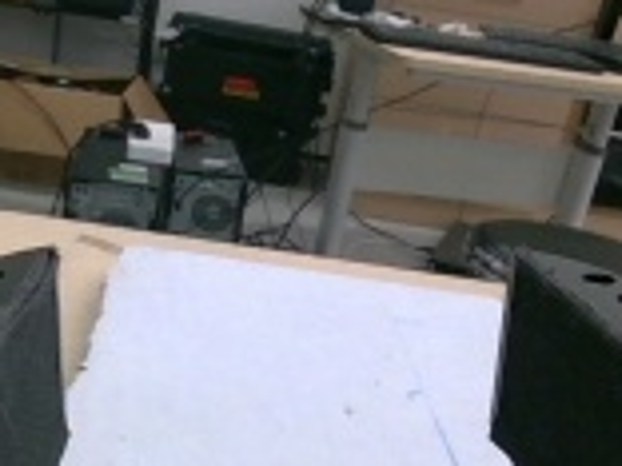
Question: how far is it the spot at pixel (x=536, y=49) to the spot at pixel (x=316, y=408)
(Unit: centimetres) Return JSON.
Answer: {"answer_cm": 158.0}

Question: Am I right that the spot at pixel (x=316, y=408) is closer to the camera than the spot at pixel (x=608, y=77), or not? Return JSON.
Answer: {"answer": true}

Question: Tell me how far it is between the spot at pixel (x=608, y=77) and the spot at pixel (x=233, y=233). (Unit: centimetres) Return JSON.
Answer: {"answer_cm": 76.7}

Question: From the camera, how far is the spot at pixel (x=536, y=49)? (Unit: centimetres) Return JSON.
Answer: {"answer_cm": 177.7}

Question: distance camera the spot at pixel (x=604, y=364)
(Unit: centimetres) Return JSON.
Answer: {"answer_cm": 8.6}

